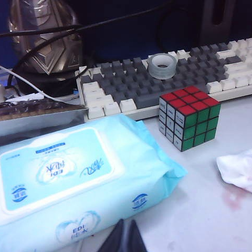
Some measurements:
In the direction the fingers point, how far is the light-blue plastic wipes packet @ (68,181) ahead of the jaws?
Still 91 mm.
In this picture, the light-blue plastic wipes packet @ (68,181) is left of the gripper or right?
Left!
